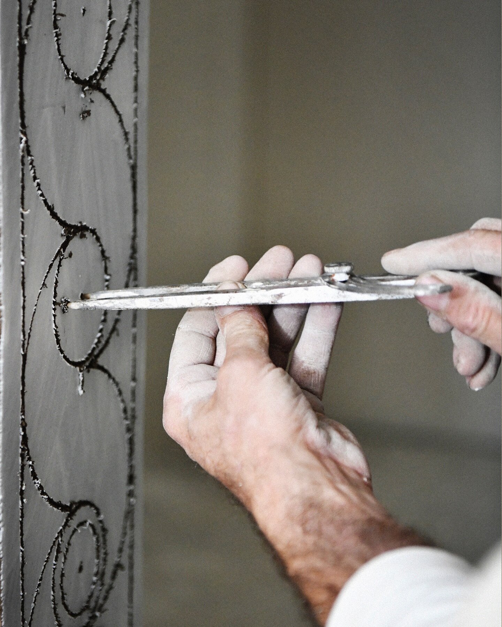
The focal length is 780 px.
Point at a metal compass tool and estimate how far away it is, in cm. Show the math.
Pixel: (265, 291)
Edge pixels: (61, 303), (450, 288)
Apparent span = √((450 − 61)² + (303 − 288)²) = 389 px
True span ≈ 19.0 cm
Distance = focal length × true span ÷ apparent span = 780 × 19.0 ÷ 389 = 38.1 cm
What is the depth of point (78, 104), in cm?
46.1
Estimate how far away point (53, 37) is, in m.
0.445
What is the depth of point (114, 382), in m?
0.532
